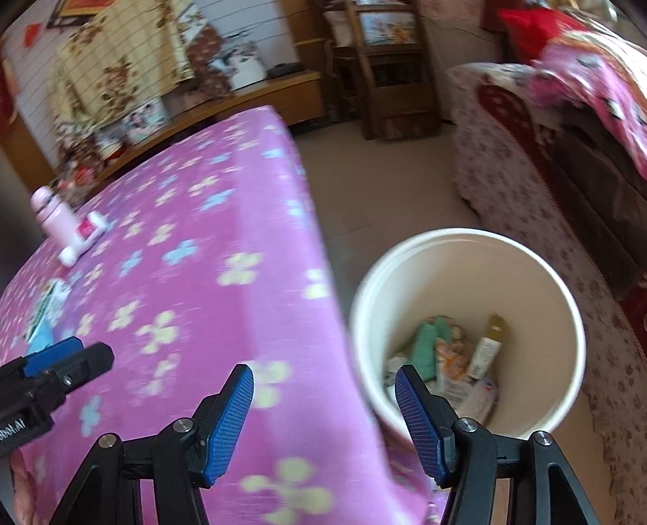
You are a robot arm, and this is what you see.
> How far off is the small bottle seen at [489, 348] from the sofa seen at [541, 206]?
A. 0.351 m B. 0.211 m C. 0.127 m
A
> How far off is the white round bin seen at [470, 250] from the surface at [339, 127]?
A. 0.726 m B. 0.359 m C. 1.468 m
C
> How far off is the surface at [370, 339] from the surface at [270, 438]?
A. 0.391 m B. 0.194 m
B
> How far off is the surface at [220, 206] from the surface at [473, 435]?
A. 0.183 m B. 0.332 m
B
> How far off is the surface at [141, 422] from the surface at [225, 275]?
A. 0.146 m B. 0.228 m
A
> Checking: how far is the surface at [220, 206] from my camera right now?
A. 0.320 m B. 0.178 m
A
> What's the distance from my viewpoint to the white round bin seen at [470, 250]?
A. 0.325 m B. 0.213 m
A
